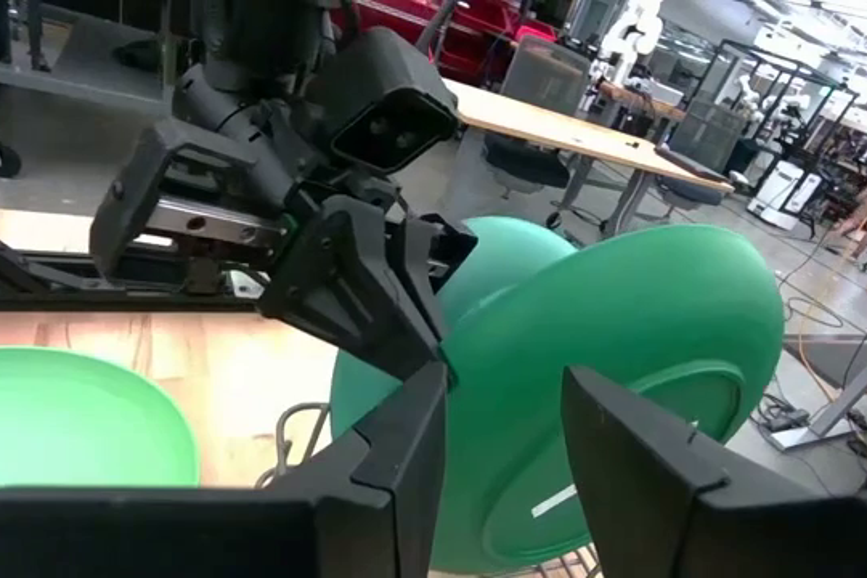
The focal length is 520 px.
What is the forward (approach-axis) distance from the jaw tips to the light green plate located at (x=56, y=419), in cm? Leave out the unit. 22.2
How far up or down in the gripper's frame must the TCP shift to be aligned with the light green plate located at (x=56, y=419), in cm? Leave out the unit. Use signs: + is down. 16.4
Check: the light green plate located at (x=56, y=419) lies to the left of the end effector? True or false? True.
